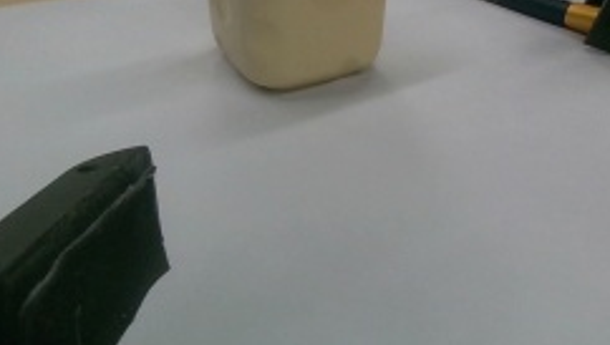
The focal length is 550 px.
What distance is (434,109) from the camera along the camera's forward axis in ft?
0.922

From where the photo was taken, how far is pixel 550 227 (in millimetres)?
212

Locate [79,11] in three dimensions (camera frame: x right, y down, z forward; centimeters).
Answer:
(-15.1, -11.0, 37.8)

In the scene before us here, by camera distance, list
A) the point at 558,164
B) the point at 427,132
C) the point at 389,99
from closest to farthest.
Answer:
the point at 558,164, the point at 427,132, the point at 389,99

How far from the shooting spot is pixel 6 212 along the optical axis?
0.742 feet

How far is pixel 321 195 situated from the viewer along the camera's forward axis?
230mm

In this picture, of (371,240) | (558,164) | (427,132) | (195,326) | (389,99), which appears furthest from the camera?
(389,99)

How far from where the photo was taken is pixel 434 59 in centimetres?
32.4

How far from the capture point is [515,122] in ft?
0.887

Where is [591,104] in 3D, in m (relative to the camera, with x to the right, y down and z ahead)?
(0.156, -0.037, 0.282)

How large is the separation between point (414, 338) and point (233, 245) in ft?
0.245

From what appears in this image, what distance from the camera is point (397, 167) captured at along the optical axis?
244 mm

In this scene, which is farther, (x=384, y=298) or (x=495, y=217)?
(x=495, y=217)

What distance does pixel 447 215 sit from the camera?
220 millimetres

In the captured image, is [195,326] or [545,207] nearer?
[195,326]

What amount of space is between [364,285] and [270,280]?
0.033 m

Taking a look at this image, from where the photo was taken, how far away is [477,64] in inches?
12.54

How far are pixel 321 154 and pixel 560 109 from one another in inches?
5.31

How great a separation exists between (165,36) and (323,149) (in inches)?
6.05

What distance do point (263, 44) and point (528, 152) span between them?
139 millimetres

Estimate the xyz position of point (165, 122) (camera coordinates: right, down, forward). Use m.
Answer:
(-0.067, -0.025, 0.273)

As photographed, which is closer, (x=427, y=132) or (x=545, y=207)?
(x=545, y=207)

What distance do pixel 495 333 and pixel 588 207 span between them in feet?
0.267
